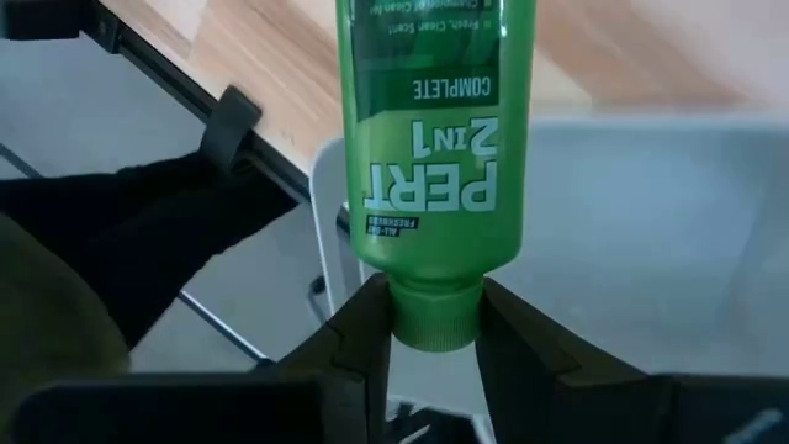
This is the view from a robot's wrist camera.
Prompt: Which of the cap at (437, 306) or the green bottle at (437, 53) sits with a smaller gap to the image's upper border?
A: the green bottle
B: the cap
Response: A

Prompt: After mirroring the image left-to-right, which would appear higher, the green bottle at (437, 53) or the cap at (437, 306)?
A: the cap
B: the green bottle
Response: B

